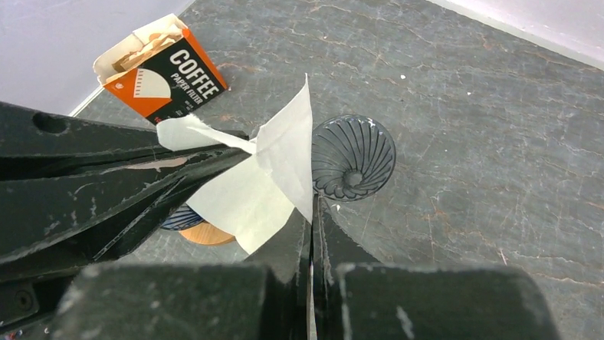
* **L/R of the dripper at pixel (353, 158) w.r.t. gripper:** Right
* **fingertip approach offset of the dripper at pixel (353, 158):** 0.205 m
